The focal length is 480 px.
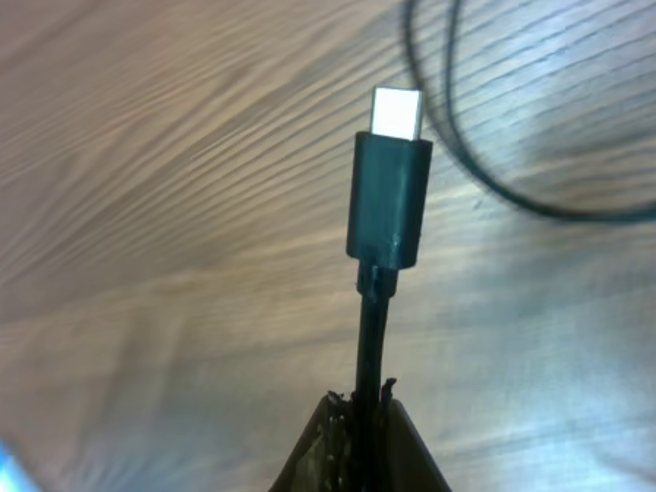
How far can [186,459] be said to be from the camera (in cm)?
44.7

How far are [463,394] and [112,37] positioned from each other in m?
0.360

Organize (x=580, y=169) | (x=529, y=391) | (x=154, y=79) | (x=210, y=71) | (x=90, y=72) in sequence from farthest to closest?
1. (x=90, y=72)
2. (x=154, y=79)
3. (x=210, y=71)
4. (x=529, y=391)
5. (x=580, y=169)

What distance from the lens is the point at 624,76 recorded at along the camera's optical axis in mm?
229

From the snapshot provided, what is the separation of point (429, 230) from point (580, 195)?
8.9 cm

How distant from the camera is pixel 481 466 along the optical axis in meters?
0.320

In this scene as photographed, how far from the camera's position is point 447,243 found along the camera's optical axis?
292mm

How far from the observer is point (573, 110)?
24.3cm

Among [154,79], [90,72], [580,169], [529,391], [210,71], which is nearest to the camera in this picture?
[580,169]

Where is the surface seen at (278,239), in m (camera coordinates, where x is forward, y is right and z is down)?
(0.344, -0.034, -0.005)

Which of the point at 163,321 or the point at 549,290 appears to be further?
the point at 163,321

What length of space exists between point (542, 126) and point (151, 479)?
0.469 meters

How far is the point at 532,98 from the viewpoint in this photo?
251 millimetres

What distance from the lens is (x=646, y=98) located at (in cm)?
22.7

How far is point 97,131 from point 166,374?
210 millimetres

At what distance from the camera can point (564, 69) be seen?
0.789 ft

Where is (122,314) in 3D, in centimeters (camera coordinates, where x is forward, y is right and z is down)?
(43.4, -17.9, 6.0)

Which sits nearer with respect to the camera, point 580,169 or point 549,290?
point 580,169

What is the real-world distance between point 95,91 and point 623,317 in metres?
0.403

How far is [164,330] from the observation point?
41.7 cm

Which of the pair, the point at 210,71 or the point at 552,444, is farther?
the point at 210,71

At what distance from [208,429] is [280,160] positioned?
0.250m

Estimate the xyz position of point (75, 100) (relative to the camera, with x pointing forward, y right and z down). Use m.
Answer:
(0.396, -0.199, -0.116)
